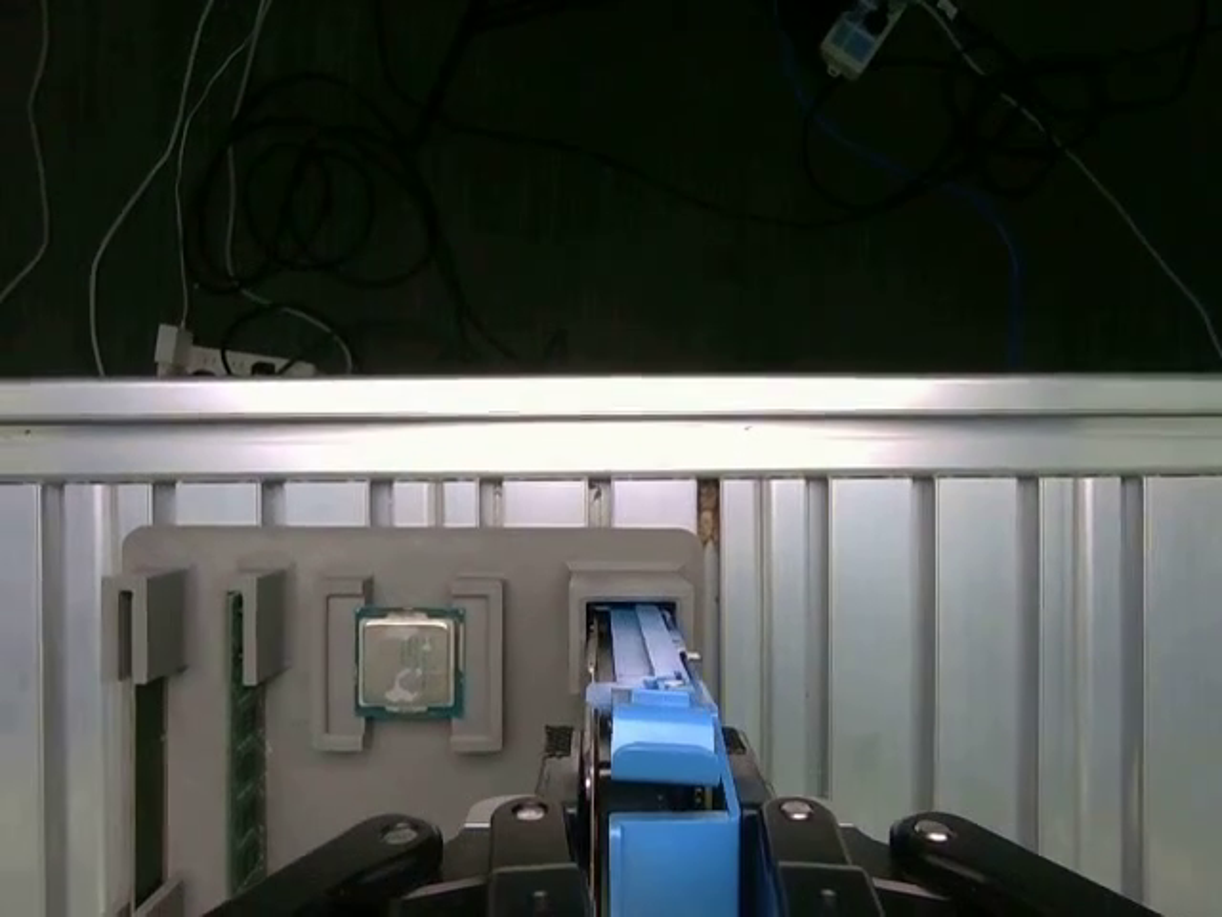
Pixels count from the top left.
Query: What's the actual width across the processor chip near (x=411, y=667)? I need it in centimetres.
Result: ~3.6 centimetres
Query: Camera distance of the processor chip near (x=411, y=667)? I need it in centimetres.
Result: ~25.4 centimetres
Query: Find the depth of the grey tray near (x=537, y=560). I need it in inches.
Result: ~10.5 inches
